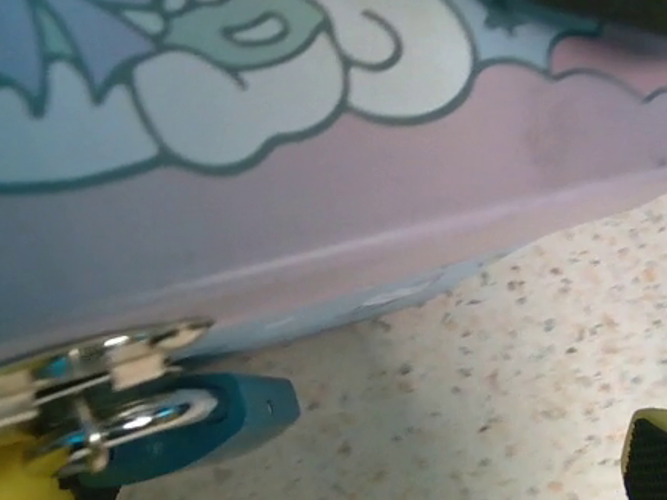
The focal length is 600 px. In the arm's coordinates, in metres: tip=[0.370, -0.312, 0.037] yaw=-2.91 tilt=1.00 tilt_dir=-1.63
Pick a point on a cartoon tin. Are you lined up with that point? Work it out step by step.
Cartoon tin: at (376, 206)
Spot straight below the gripper: (316, 453)
Offset right in the image ~ -0.022 m (measured parallel to the ground, though from here the point appears right of the landing spot)
Offset up in the image ~ 0.011 m
Image right, in the arm's axes = (cos(yaw), sin(yaw)) = (cos(-2.91), sin(-2.91)) = (-0.973, -0.230)
Image up, in the arm's axes = (-sin(yaw), cos(yaw)) = (0.230, -0.973)
Move = offset right * image right + offset up * image up = -0.022 * (-0.973, -0.230) + 0.011 * (0.230, -0.973) = (0.024, -0.006) m
Goal = tip + move = (0.370, -0.312) + (0.024, -0.006) = (0.394, -0.318) m
Distance to move = sqrt(0.024**2 + (-0.006)**2) = 0.025 m
Lined up (within 0.02 m)? 0.025 >= 0.02, so no
